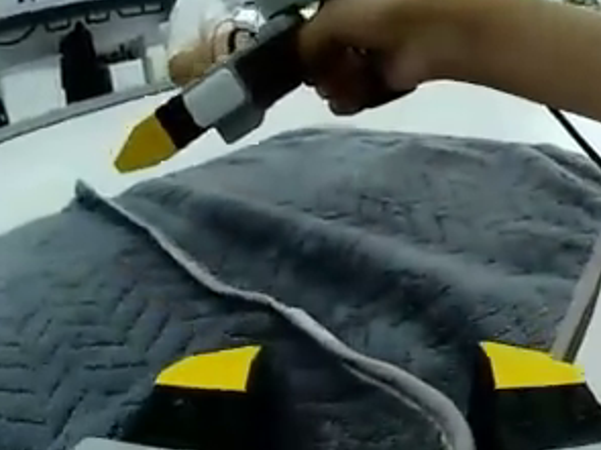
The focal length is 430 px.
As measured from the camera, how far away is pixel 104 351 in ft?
0.53

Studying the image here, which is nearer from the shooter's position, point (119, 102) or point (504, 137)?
point (504, 137)

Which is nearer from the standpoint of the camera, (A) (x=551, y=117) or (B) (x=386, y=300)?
(B) (x=386, y=300)

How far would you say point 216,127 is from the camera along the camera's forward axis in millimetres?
230

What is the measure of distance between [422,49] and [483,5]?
38 millimetres

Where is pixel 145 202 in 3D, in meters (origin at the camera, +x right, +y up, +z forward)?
(-0.118, 0.014, 0.315)

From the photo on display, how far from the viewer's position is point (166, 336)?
0.17 m

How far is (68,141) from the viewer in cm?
69.9

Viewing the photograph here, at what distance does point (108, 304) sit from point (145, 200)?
0.14 metres

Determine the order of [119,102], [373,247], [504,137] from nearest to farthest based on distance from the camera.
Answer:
[373,247]
[504,137]
[119,102]

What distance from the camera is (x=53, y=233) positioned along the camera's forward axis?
269 mm

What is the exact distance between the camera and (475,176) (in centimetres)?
26.9

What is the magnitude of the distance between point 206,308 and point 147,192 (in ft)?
0.60

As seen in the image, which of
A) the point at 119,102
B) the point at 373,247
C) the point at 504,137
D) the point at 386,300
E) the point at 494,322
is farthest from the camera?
the point at 119,102

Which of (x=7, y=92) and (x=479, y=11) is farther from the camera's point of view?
(x=7, y=92)

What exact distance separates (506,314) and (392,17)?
0.14 metres

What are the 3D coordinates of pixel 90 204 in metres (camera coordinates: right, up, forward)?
(-0.155, 0.010, 0.292)

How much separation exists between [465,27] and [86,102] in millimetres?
2281

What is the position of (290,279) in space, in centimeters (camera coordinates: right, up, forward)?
(-0.5, -2.5, 19.5)

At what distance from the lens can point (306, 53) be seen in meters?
0.22

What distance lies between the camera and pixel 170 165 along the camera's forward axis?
1.397 feet

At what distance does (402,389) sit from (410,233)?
0.11 meters

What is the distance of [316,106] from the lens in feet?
1.99
